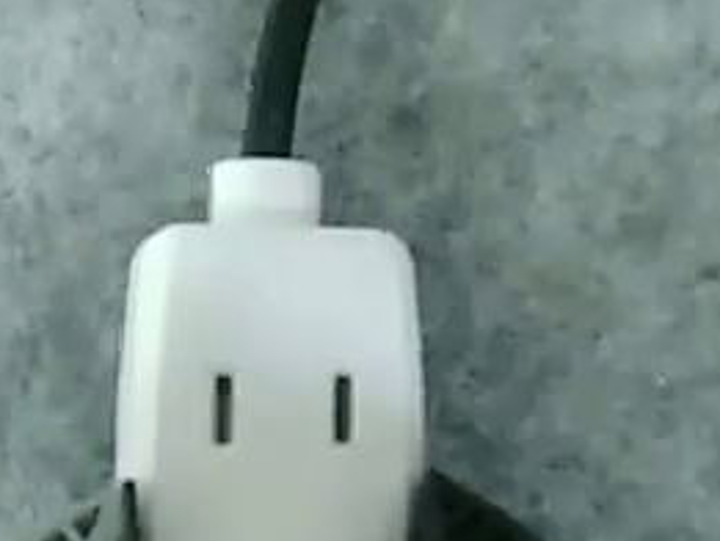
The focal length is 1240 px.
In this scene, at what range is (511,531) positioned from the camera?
111 mm

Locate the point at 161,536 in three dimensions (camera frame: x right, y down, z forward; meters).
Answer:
(-0.018, 0.024, 0.111)

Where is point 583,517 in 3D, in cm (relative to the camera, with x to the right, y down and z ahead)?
(2.4, 2.6, 13.4)

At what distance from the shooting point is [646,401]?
133 millimetres

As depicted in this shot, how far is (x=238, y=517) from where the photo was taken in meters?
0.112

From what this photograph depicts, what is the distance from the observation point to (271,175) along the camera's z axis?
0.119 metres

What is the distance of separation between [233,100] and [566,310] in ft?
0.153

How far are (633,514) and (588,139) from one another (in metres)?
0.040

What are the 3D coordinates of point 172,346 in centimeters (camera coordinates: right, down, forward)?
(-1.7, 0.7, 11.3)

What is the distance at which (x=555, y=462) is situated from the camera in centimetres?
13.5

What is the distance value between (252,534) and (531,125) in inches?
2.20

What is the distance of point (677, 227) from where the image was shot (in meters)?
0.134

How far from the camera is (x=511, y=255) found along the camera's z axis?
138 mm

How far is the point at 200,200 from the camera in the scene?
0.149 m

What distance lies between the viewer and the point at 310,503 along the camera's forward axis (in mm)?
112

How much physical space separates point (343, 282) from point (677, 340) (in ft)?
0.128

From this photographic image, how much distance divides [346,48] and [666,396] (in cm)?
5.3
